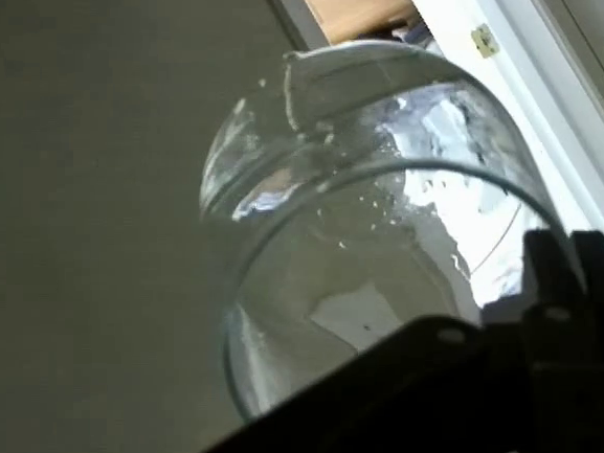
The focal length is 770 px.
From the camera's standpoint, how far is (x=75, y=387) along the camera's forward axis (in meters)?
0.356

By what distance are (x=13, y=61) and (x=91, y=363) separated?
0.158 meters

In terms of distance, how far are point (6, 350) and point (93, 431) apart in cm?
4.9

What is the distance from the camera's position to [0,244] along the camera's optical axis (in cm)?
36.7

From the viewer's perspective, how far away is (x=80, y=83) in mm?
419

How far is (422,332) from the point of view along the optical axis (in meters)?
0.120

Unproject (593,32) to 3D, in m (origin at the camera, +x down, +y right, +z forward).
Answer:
(-0.307, 0.459, 1.149)

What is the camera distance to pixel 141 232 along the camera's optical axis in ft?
1.317

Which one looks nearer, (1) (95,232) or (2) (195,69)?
(1) (95,232)

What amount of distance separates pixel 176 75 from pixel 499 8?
803 mm

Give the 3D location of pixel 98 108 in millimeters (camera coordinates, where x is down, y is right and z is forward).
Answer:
(-62, -103, 417)

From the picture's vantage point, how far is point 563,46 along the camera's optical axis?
1082 mm

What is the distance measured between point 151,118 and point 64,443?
0.171 meters

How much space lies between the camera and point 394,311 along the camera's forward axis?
20.8 cm

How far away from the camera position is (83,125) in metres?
0.409

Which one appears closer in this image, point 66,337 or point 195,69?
point 66,337

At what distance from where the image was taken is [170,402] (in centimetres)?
37.4

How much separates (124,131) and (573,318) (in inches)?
13.13

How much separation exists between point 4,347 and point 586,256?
0.901ft

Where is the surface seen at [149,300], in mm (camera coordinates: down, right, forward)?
(35, -71, 389)
